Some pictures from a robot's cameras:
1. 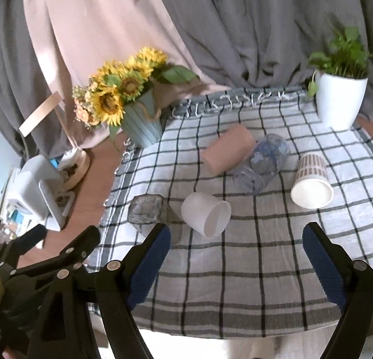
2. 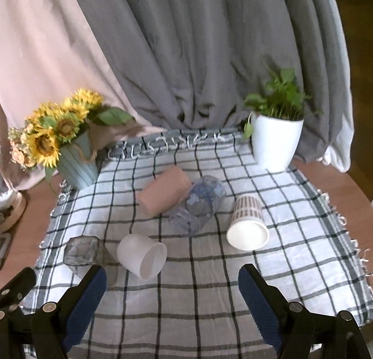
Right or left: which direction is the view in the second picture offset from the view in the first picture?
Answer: right
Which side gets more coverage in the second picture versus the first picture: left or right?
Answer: right
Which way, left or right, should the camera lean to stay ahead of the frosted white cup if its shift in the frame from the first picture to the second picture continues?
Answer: left
